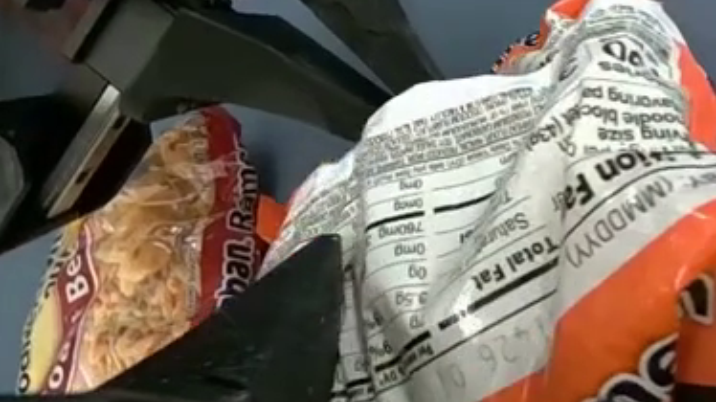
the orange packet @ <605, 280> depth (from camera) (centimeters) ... 7.0
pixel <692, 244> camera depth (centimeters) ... 6.4
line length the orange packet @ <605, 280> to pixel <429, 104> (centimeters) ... 4.7
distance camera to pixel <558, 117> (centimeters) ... 8.4
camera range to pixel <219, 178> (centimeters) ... 20.5
